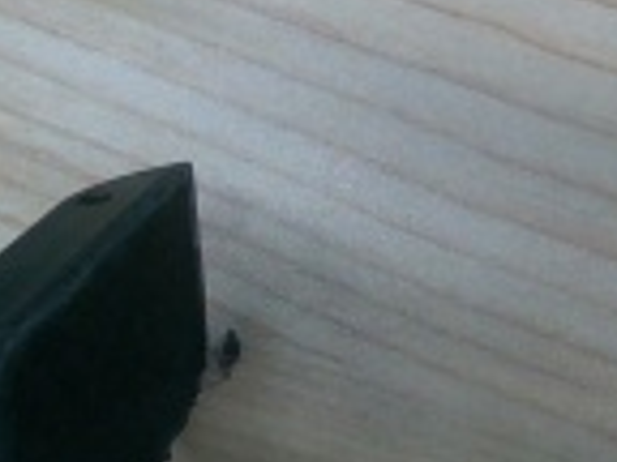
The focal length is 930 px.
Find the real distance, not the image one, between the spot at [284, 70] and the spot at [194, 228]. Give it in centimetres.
3.6 cm.
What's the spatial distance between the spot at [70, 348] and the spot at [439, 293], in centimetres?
4.6 cm.
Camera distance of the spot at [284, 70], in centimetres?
12.1 cm.
